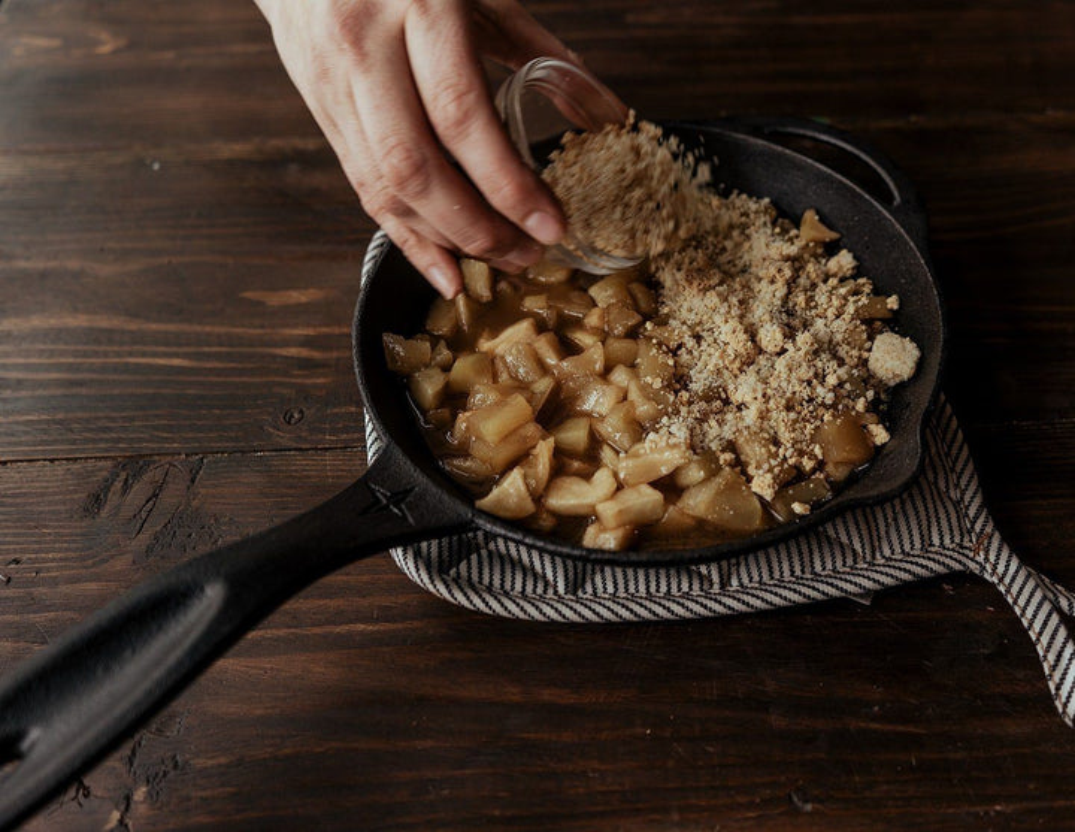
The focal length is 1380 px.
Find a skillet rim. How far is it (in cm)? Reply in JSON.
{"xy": [709, 551], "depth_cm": 51.0}
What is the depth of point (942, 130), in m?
0.734
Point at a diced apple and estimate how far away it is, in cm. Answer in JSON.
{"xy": [724, 502], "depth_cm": 54.9}
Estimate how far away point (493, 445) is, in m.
0.570
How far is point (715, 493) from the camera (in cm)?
55.0
